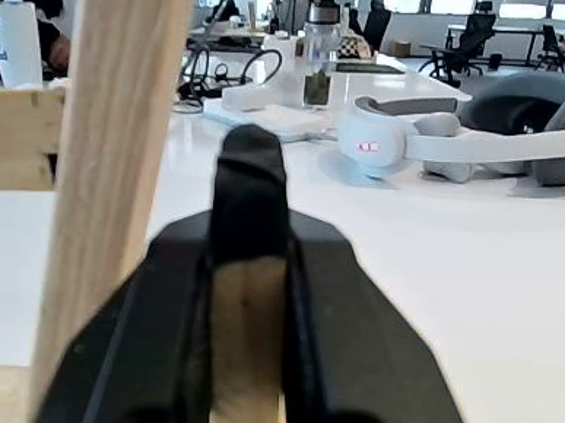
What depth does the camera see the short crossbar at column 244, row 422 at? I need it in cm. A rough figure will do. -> ~9 centimeters
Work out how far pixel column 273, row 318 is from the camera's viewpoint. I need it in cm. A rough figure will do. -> ~8 centimeters
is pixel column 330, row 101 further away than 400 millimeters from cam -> Yes
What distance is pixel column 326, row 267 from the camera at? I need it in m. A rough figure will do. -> ~0.08 meters
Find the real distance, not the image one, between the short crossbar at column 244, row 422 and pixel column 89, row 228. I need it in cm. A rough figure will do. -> ~5 centimeters
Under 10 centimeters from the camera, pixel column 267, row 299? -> Yes
